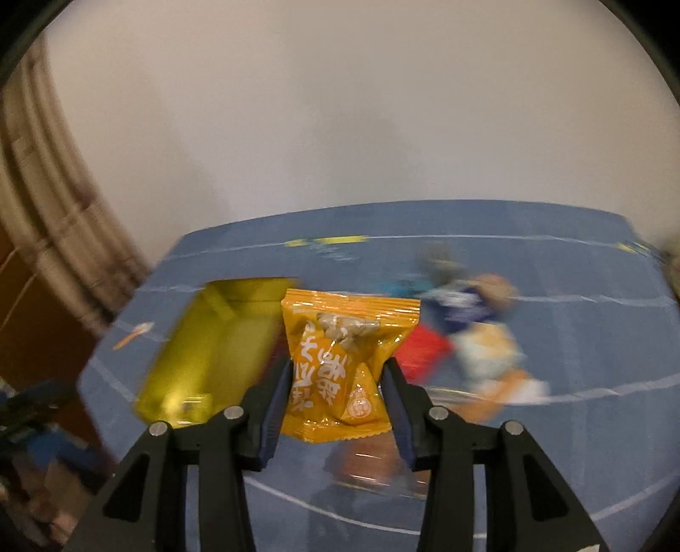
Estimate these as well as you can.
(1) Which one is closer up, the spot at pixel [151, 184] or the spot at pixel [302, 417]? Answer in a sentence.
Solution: Between the spot at pixel [151, 184] and the spot at pixel [302, 417], the lens is nearest to the spot at pixel [302, 417].
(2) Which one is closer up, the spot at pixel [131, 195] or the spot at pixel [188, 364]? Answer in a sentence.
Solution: Between the spot at pixel [131, 195] and the spot at pixel [188, 364], the lens is nearest to the spot at pixel [188, 364].
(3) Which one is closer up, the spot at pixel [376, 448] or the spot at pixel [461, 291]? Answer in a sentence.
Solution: Between the spot at pixel [376, 448] and the spot at pixel [461, 291], the lens is nearest to the spot at pixel [376, 448].
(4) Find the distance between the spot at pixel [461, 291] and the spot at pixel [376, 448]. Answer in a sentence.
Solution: distance from the spot at pixel [461, 291] to the spot at pixel [376, 448] is roughly 18.5cm
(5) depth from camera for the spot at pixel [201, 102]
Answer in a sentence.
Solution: The camera sees the spot at pixel [201, 102] at a depth of 39.9cm.
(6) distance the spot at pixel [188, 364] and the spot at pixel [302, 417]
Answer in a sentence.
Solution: The segment joining the spot at pixel [188, 364] and the spot at pixel [302, 417] has a length of 30.3cm.
